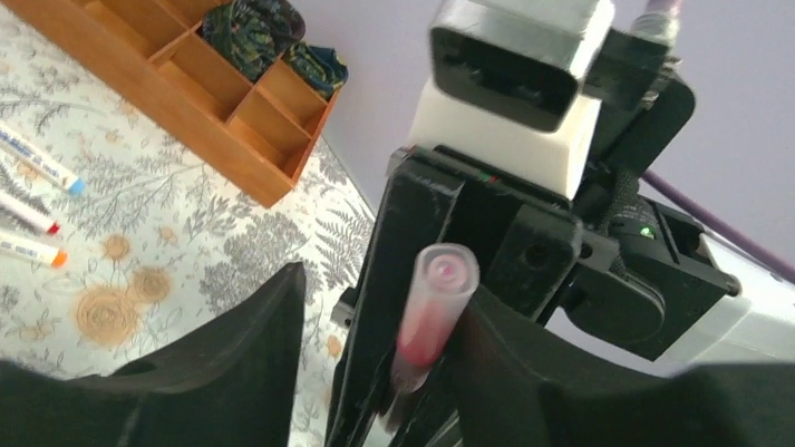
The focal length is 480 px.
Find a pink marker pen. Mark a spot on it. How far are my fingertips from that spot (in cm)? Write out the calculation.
Where the fingertips would meet: pixel (377, 275), depth ≈ 14.9 cm
Pink marker pen: pixel (446, 277), depth ≈ 10.4 cm
Ahead = object depth - fingertip depth = 10.4 - 14.9 = -4.5 cm
Right of the fingertips ≈ 1.6 cm
Down from the fingertips ≈ -0.5 cm
Total distance = sqrt(ahead^2 + right^2 + down^2) = sqrt((-4.5)^2 + 1.6^2 + (-0.5)^2) = 4.8 cm
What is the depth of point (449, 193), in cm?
14.4
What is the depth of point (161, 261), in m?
0.39
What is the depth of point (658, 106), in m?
0.20
